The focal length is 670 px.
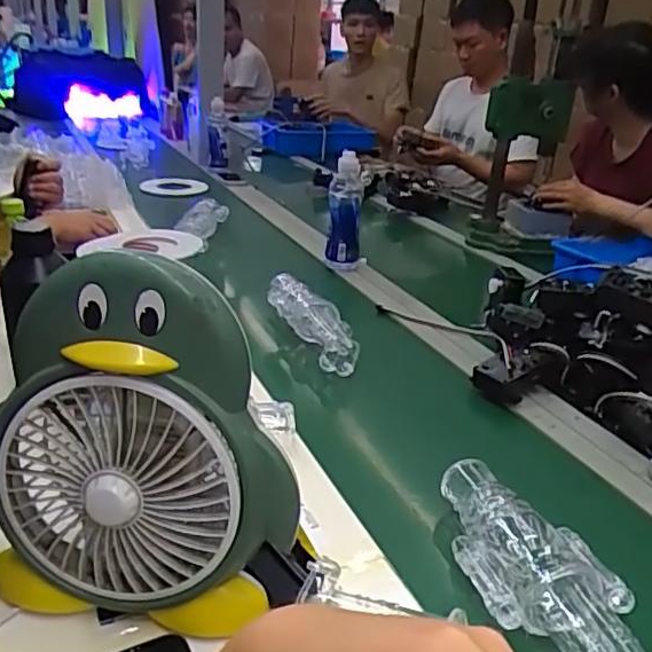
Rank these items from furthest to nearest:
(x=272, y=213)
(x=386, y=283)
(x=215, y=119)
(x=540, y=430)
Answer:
(x=215, y=119)
(x=272, y=213)
(x=386, y=283)
(x=540, y=430)

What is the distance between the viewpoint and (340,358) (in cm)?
98.5

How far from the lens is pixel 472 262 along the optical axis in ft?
5.476

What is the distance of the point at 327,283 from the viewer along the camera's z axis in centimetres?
131.4

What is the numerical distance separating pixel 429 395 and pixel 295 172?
1.604 metres

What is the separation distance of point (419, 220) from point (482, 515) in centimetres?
131.1

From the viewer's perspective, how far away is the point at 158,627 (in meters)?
0.523

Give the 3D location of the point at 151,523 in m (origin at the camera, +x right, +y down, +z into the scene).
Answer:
(-0.130, 0.147, 0.491)

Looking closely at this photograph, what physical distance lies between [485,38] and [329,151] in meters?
0.796

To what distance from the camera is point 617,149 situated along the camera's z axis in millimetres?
1640

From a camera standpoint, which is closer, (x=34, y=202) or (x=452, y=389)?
(x=452, y=389)

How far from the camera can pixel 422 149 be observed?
2199mm

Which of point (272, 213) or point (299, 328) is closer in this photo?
point (299, 328)

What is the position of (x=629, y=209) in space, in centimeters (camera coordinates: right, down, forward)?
(64.5, -24.8, 142.5)

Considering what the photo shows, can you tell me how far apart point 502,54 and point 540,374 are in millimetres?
1652

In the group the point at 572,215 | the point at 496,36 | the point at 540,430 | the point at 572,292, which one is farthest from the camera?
the point at 496,36

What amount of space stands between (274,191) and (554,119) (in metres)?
1.105

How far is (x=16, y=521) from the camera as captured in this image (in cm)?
50.7

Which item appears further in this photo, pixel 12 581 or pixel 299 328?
pixel 299 328

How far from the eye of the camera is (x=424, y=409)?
3.785 ft

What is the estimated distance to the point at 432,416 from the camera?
114.4 centimetres

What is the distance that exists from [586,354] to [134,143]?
2128mm

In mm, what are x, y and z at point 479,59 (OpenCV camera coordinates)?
(502, -873, 2197)
